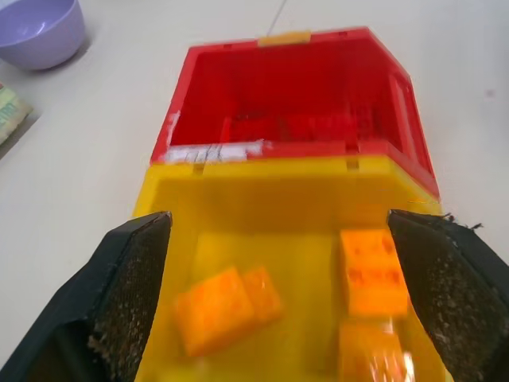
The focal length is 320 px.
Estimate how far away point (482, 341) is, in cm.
6.1
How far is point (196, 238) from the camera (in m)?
0.22
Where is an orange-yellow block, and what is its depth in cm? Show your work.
Pixel: (215, 313)
Endpoints: (180, 331), (247, 297)
Size in pixels = sqrt((247 - 180)**2 + (331 - 297)**2) = 75 px
Actual size ~ 4.3 cm
Depth = focal length * actual size / size in pixels = 320 * 4.3 / 75 = 18.3 cm
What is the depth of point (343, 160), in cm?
16.2
